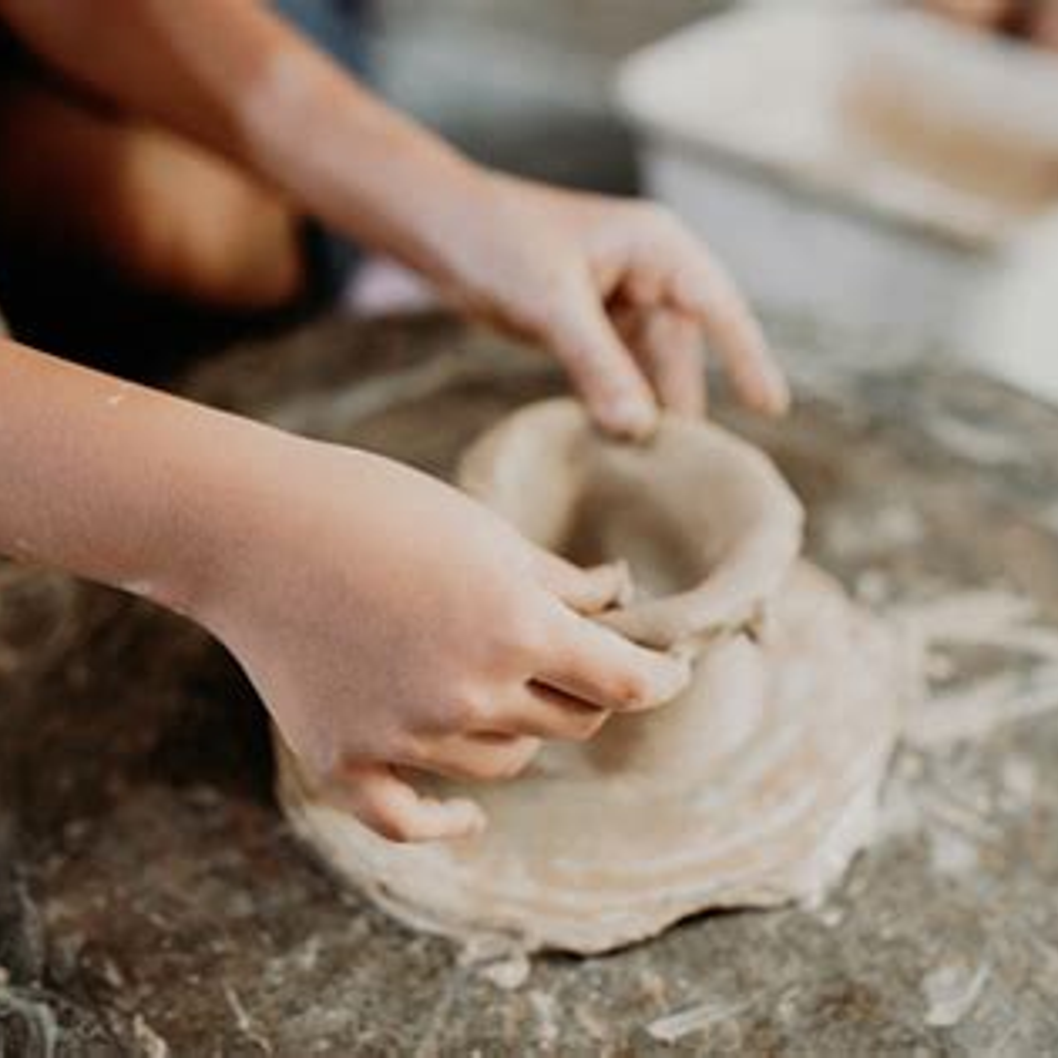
The estimated depth of the lump of clay from the camera is 78 cm.
For the lump of clay, the width is 17 cm.
